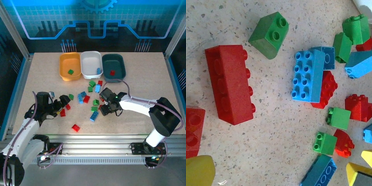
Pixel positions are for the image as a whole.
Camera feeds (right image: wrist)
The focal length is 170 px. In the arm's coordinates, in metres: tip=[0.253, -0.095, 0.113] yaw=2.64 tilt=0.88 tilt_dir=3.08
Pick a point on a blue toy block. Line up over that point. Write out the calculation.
Blue toy block: at (307, 75)
Where the gripper would land: (219, 127)
Offset right in the picture ≈ 0.100 m
Offset up in the picture ≈ 0.049 m
Picture right, in the arm's axes = (cos(yaw), sin(yaw)) = (cos(2.64), sin(2.64)) = (-0.877, 0.481)
Picture up, in the arm's axes = (-sin(yaw), cos(yaw)) = (-0.481, -0.877)
Move = offset right × picture right + offset up × picture up = 0.100 × (-0.877, 0.481) + 0.049 × (-0.481, -0.877) = (-0.111, 0.005) m
Target = tip + move = (0.253, -0.095) + (-0.111, 0.005) = (0.142, -0.090) m
Length of the move = √((-0.111)² + 0.005²) = 0.111 m
Lined up to begin with (within 0.02 m)? 0.111 ≥ 0.02, so no
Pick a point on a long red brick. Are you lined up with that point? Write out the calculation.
Long red brick: at (229, 84)
Where the gripper would land: (219, 127)
Offset right in the picture ≈ -0.002 m
Offset up in the picture ≈ 0.042 m
Picture right, in the arm's axes = (cos(yaw), sin(yaw)) = (cos(2.64), sin(2.64)) = (-0.877, 0.481)
Picture up, in the arm's axes = (-sin(yaw), cos(yaw)) = (-0.481, -0.877)
Move = offset right × picture right + offset up × picture up = -0.002 × (-0.877, 0.481) + 0.042 × (-0.481, -0.877) = (-0.018, -0.038) m
Target = tip + move = (0.253, -0.095) + (-0.018, -0.038) = (0.235, -0.133) m
Length of the move = √((-0.018)² + (-0.038)²) = 0.042 m
Lined up (within 0.02 m)? 0.042 ≥ 0.02, so no
